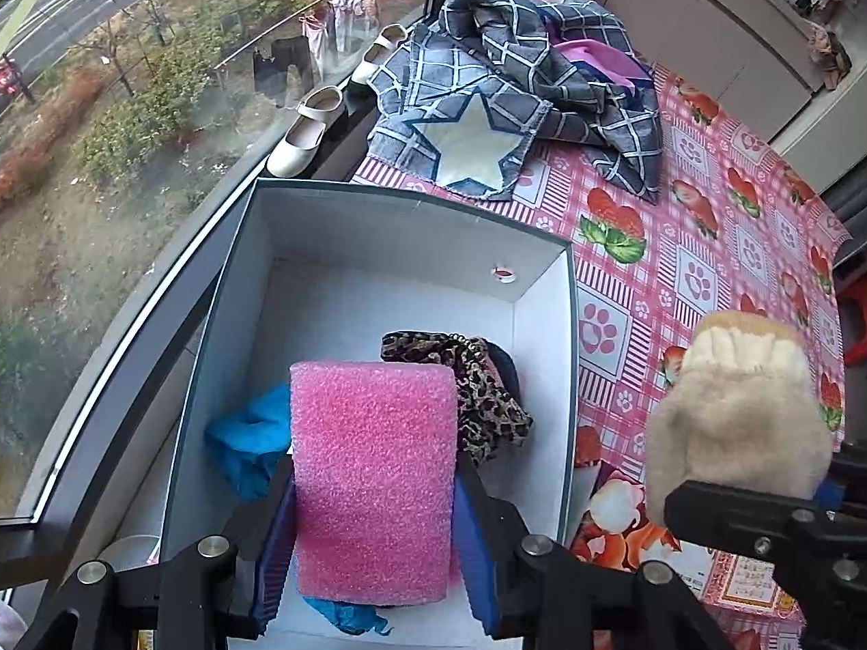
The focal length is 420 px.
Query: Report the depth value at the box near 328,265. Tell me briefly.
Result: Roughly 0.319 metres.
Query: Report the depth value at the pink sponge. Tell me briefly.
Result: Roughly 0.103 metres.
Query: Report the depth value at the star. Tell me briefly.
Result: Roughly 0.350 metres.
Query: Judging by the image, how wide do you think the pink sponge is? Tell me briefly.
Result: Probably around 0.041 metres.
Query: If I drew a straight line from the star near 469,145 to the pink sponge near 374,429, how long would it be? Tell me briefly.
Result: Approximately 0.343 metres.
